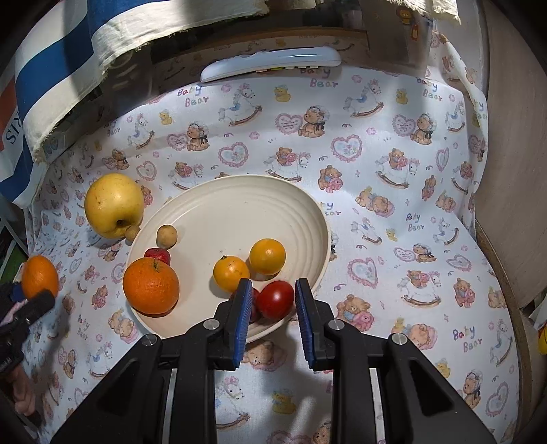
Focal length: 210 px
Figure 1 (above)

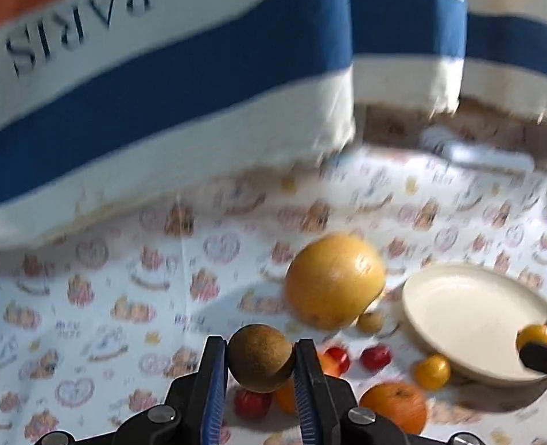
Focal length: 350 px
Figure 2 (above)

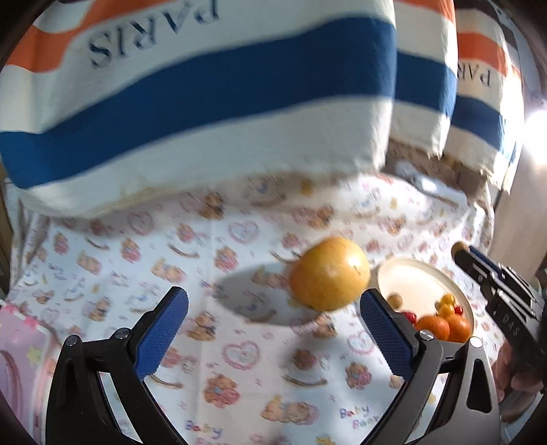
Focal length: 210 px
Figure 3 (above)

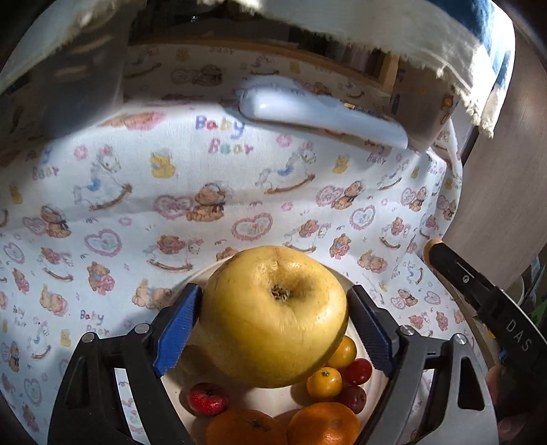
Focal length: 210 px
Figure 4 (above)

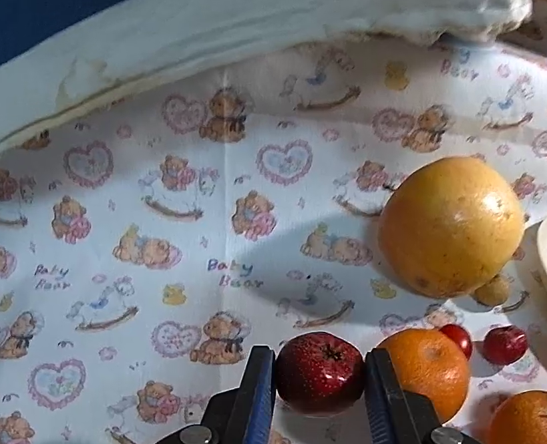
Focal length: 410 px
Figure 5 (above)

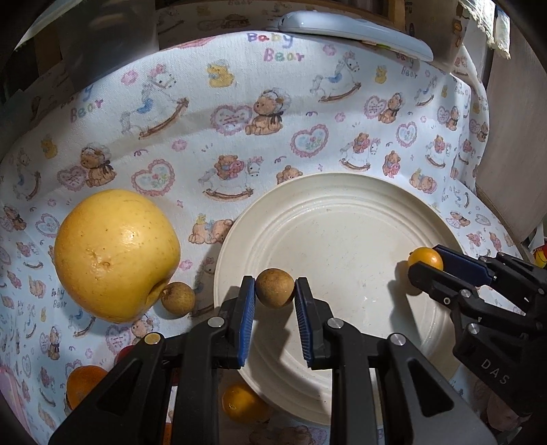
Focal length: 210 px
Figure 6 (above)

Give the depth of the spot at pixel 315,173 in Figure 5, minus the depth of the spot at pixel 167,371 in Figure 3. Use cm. 13.4
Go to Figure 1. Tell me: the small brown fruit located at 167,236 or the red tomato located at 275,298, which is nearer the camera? red tomato
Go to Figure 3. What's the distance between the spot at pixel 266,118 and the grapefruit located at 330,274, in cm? 14.7
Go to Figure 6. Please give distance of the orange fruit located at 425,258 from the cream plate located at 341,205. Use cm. 8.6
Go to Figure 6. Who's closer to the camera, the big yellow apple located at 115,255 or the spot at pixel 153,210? big yellow apple located at 115,255
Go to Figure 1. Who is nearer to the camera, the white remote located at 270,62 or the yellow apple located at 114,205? white remote
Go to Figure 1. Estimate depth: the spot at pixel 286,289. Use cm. 12.0
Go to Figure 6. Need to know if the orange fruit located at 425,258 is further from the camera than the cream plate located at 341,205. no
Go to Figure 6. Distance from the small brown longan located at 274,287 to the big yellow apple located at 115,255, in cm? 8.5
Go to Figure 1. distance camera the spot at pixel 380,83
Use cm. 15.7
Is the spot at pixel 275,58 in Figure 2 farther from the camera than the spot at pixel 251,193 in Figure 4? yes
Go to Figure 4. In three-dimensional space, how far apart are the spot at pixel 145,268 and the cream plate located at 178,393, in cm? 11.2
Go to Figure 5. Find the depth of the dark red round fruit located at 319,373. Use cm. 10.6
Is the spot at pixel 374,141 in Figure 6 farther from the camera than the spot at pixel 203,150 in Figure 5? no
